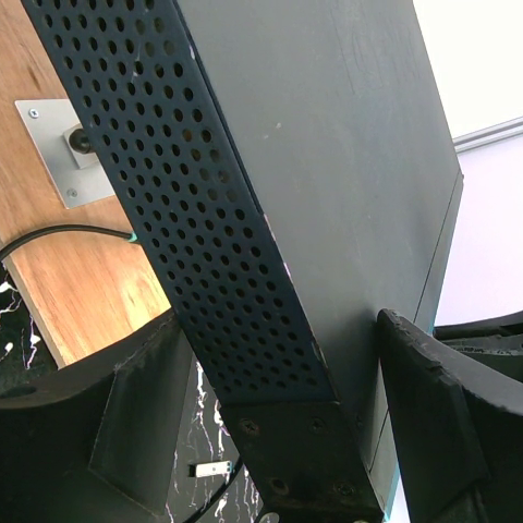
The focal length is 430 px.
> Do we move right or left to line up with the metal plate at <47, 119>?
Measured against the claw, the metal plate at <47, 119> lies left.
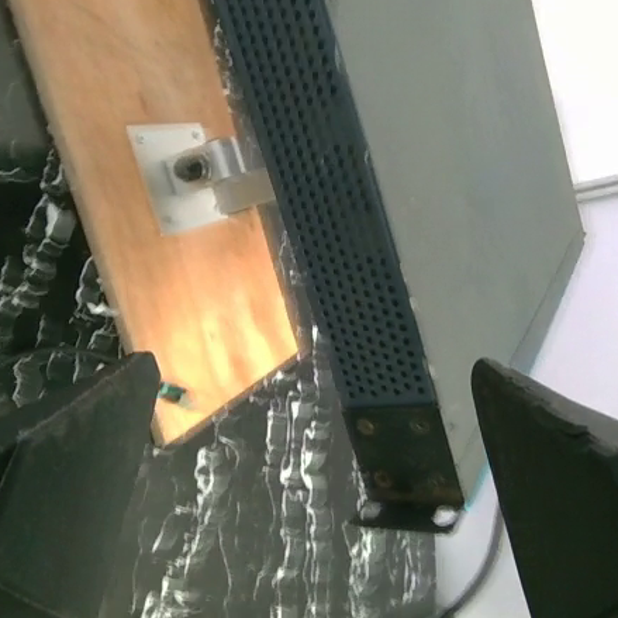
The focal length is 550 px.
> Do we move right or left to line up with the wooden board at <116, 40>?
Measured against the claw, the wooden board lies left.
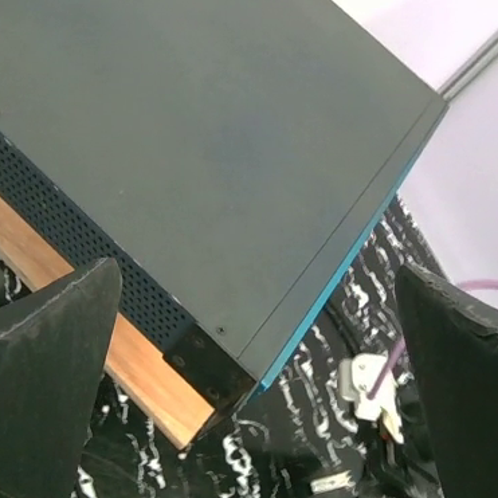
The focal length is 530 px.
> Do we move right or left to line up with the wooden board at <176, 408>?
Measured against the claw, the wooden board lies left.
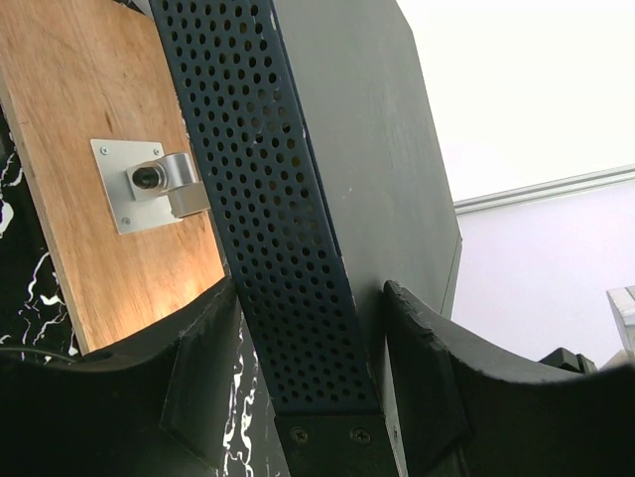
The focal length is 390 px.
> Do we move right or left to line up with the metal bracket?
Measured against the claw, the metal bracket lies left.
